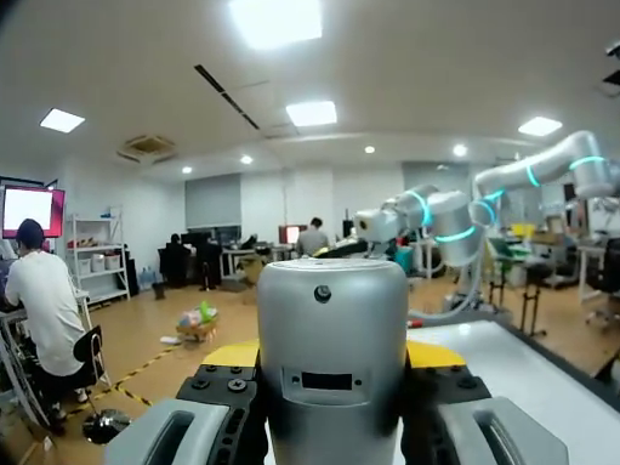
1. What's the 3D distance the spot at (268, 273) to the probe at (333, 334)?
0.03 m
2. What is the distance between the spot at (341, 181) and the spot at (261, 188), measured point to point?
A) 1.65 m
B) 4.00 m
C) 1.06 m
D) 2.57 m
A) 1.65 m
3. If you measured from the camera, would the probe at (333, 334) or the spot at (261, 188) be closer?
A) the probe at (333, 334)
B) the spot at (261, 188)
A) the probe at (333, 334)
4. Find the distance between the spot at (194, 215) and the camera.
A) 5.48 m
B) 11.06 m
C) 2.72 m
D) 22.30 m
A) 5.48 m
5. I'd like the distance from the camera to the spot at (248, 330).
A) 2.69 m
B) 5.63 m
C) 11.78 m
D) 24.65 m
A) 2.69 m
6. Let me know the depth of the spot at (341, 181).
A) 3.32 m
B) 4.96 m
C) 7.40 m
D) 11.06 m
B) 4.96 m
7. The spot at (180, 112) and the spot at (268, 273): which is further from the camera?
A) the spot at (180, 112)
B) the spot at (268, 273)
A) the spot at (180, 112)
